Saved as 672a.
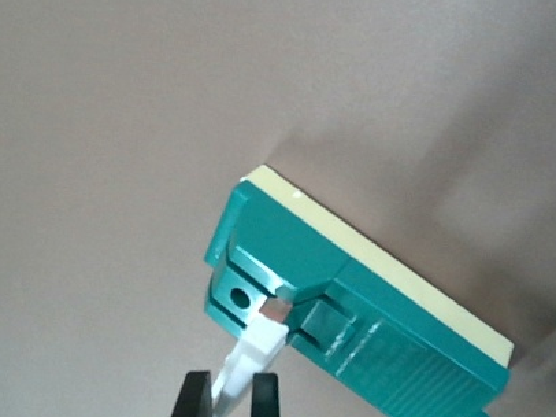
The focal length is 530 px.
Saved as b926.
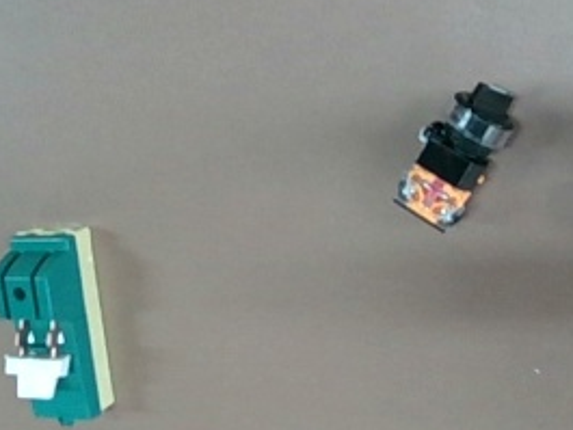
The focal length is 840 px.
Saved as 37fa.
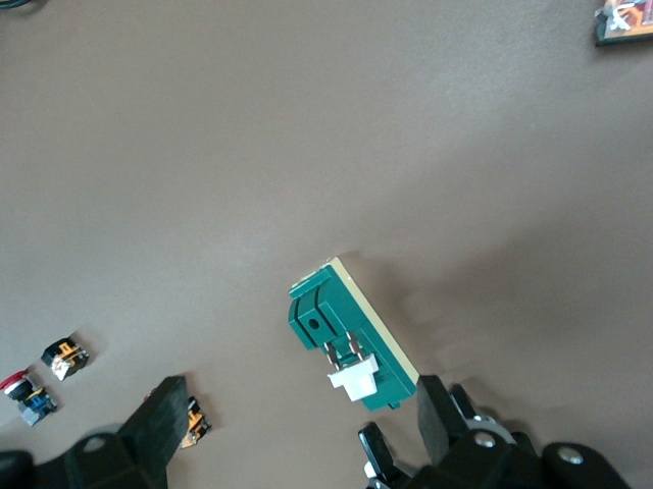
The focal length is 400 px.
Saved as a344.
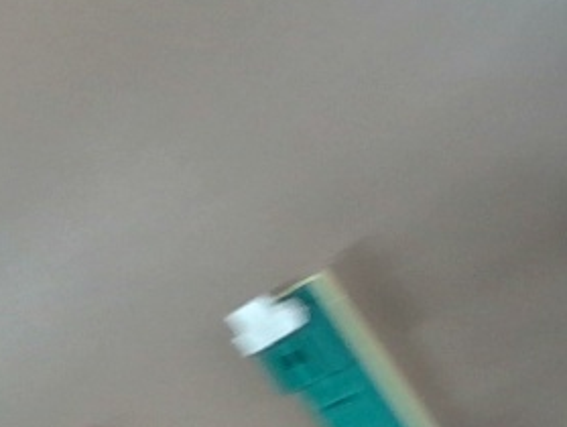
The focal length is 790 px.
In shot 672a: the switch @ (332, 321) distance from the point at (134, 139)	12.8 centimetres
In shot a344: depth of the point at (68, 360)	57.5 centimetres
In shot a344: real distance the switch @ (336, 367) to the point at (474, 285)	8.7 centimetres
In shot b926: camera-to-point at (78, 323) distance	53.3 centimetres
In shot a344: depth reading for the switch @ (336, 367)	44.3 centimetres
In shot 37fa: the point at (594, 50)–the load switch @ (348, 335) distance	23.0 centimetres
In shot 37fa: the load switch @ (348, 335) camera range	29.1 centimetres
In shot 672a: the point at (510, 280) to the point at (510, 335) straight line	2.3 centimetres
